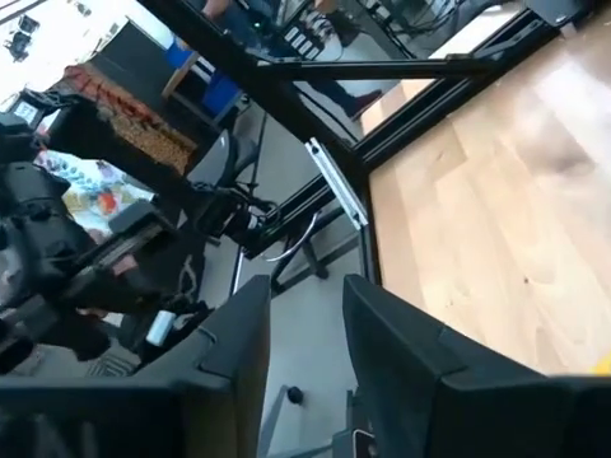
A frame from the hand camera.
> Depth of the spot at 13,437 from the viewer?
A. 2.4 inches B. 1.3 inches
B. 1.3 inches
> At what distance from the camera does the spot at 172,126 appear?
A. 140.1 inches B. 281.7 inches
A. 140.1 inches
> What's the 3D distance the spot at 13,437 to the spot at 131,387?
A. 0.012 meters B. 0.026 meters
A. 0.012 meters
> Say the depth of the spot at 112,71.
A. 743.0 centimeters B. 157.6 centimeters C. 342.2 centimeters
C. 342.2 centimeters
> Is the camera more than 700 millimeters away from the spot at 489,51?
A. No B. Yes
A. No
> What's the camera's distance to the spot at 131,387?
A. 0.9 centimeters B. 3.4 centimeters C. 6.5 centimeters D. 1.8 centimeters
B. 3.4 centimeters
